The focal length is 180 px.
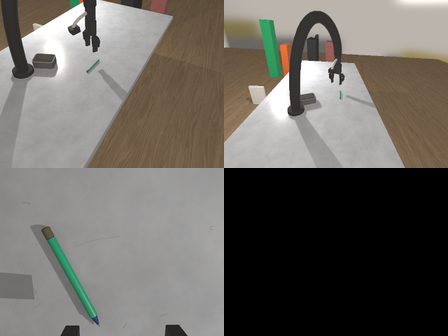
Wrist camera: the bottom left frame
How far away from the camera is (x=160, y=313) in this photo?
19.3 centimetres

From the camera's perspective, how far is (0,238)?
0.586ft

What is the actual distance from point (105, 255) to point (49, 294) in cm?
7.1

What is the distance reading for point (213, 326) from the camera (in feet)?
0.640

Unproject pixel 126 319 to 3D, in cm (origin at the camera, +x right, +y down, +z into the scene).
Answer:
(1.5, 7.2, 19.4)

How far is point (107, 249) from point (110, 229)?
0.020 meters

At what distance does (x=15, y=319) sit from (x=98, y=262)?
0.109 metres

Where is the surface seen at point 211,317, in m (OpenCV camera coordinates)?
(0.105, 0.070, 0.193)

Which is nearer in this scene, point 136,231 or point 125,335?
point 136,231

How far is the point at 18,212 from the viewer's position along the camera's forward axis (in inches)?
6.85

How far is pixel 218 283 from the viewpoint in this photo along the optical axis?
0.186 meters

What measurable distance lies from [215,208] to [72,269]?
0.149 m

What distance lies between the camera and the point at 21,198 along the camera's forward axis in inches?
6.75

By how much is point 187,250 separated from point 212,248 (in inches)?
0.96

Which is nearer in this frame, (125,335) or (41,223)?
(41,223)

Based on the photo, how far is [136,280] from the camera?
0.186 metres

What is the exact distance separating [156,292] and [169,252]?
0.142 ft

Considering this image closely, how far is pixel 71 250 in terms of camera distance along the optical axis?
7.11 inches

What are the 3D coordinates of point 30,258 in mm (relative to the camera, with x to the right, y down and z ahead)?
(-81, 6, 182)

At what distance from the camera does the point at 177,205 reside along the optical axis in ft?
0.566
